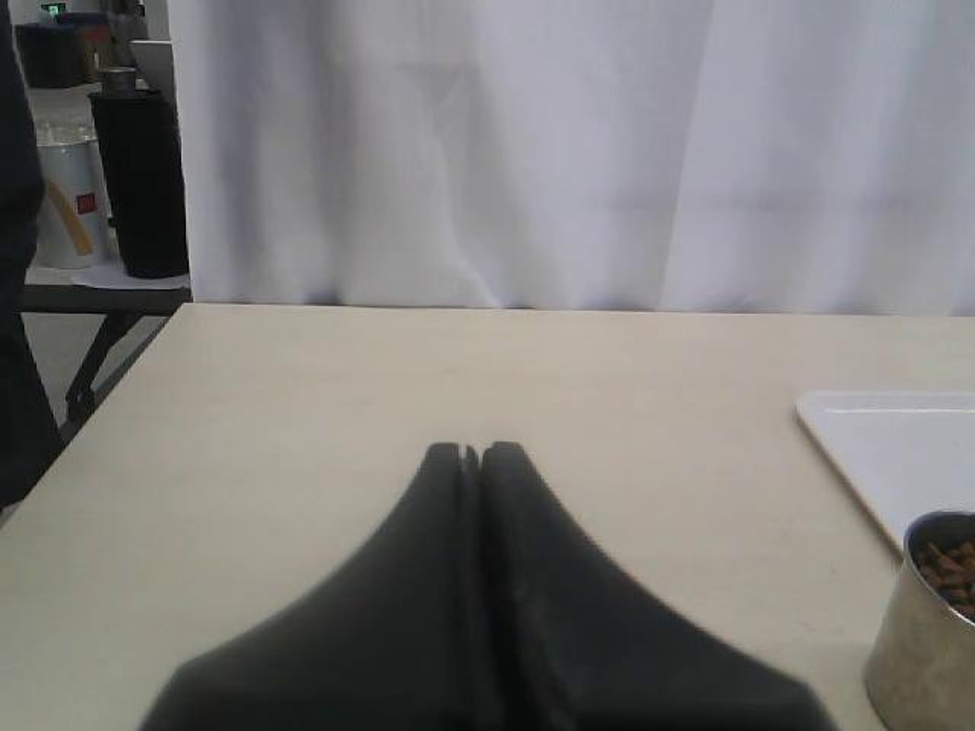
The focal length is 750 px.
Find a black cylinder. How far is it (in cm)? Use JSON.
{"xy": [133, 121], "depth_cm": 75.4}
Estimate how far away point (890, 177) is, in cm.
66.0
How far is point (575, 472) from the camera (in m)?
0.485
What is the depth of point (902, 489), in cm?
48.7
